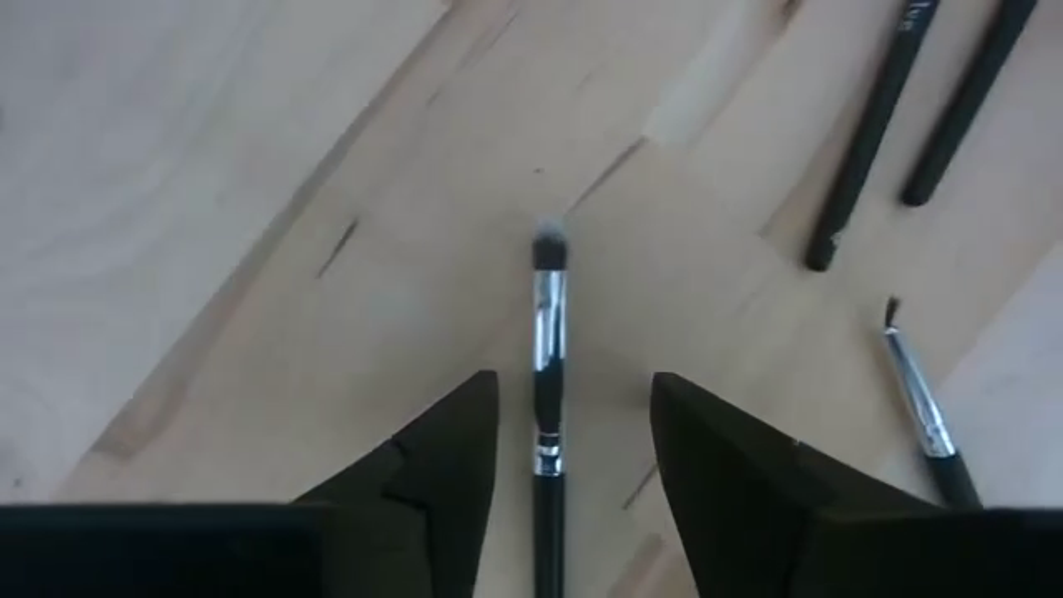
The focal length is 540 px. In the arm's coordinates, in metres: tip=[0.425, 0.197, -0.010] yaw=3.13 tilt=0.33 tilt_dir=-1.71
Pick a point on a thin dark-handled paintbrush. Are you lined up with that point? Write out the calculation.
Thin dark-handled paintbrush: pixel (548, 356)
Spot straight below the gripper: (584, 398)
Offset right in the picture ≈ -0.007 m
Offset up in the picture ≈ 0.009 m
Picture right, in the arm's axes = (cos(yaw), sin(yaw)) = (cos(3.13), sin(3.13)) = (-1.000, 0.012)
Picture up, in the arm's axes = (-sin(yaw), cos(yaw)) = (-0.012, -1.000)
Move = offset right * picture right + offset up * picture up = -0.007 * (-1.000, 0.012) + 0.009 * (-0.012, -1.000) = (0.007, -0.009) m
New position = tip + move = (0.425, 0.197) + (0.007, -0.009) = (0.432, 0.188) m
Distance to move = sqrt(0.007^2 + (-0.009)^2) = 0.011 m
Lined up (within 0.02 m)? 0.011 < 0.02, so yes
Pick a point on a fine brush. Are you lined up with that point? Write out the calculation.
Fine brush: pixel (922, 417)
Spot straight below the gripper: (584, 398)
Offset right in the picture ≈ 0.073 m
Offset up in the picture ≈ -0.005 m
Picture right, in the arm's axes = (cos(yaw), sin(yaw)) = (cos(3.13), sin(3.13)) = (-1.000, 0.012)
Picture up, in the arm's axes = (-sin(yaw), cos(yaw)) = (-0.012, -1.000)
Move = offset right * picture right + offset up * picture up = 0.073 * (-1.000, 0.012) + (-0.005) * (-0.012, -1.000) = (-0.073, 0.006) m
New position = tip + move = (0.425, 0.197) + (-0.073, 0.006) = (0.352, 0.203) m
Distance to move = sqrt((-0.073)^2 + 0.006^2) = 0.073 m
Lined up (within 0.02 m)? 0.073 >= 0.02, so no
